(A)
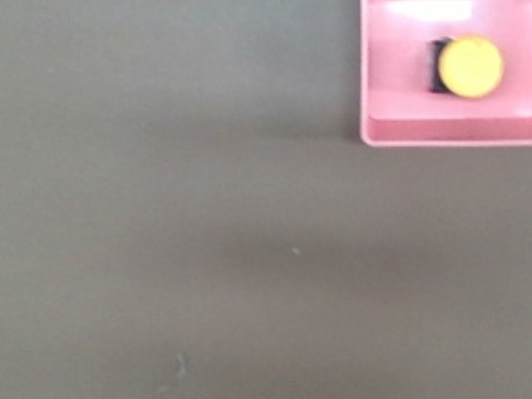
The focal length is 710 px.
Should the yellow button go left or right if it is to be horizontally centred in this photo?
left
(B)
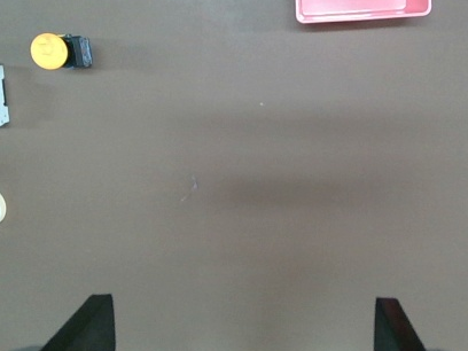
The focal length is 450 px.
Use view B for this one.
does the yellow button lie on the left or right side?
left
